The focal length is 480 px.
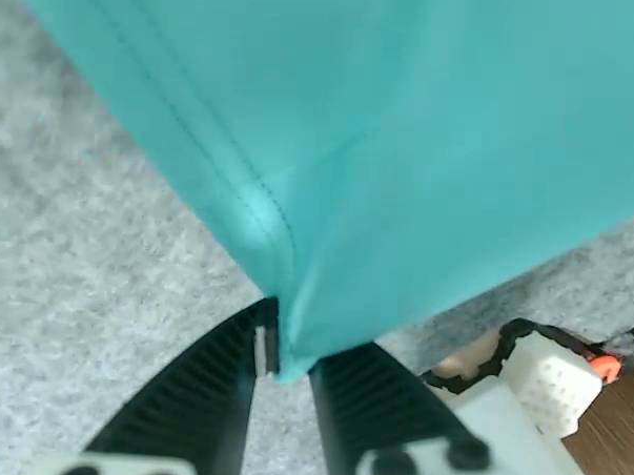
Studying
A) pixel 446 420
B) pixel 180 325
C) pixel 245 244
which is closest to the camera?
pixel 446 420

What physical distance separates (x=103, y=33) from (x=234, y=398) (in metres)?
0.077

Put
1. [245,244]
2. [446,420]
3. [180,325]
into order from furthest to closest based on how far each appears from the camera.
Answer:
[180,325]
[245,244]
[446,420]

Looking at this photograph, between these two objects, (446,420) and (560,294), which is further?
(560,294)

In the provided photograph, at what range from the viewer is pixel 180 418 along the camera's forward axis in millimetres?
89

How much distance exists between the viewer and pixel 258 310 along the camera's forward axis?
0.124 m

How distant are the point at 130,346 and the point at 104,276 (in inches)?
1.49

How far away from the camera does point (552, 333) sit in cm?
21.6

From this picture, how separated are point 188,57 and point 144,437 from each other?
75 mm

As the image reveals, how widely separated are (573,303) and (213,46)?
0.198m

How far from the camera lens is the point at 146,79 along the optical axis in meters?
0.099

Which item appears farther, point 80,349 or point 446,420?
point 80,349

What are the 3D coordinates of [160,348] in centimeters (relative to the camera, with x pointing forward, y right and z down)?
(17.6, -5.8, 4.1)

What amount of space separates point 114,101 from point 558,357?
19.1 centimetres

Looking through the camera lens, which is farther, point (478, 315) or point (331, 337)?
point (478, 315)

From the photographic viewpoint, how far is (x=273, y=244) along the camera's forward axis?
124 mm

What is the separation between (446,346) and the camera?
0.215 m

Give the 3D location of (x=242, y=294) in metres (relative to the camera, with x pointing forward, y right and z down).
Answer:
(0.166, -0.026, 0.020)

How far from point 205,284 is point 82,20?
9.0 centimetres

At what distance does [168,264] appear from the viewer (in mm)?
149

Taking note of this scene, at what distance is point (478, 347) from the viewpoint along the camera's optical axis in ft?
0.721

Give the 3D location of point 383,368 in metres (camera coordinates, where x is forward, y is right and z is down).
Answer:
(0.107, 0.015, 0.029)

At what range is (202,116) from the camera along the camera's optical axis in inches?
4.17
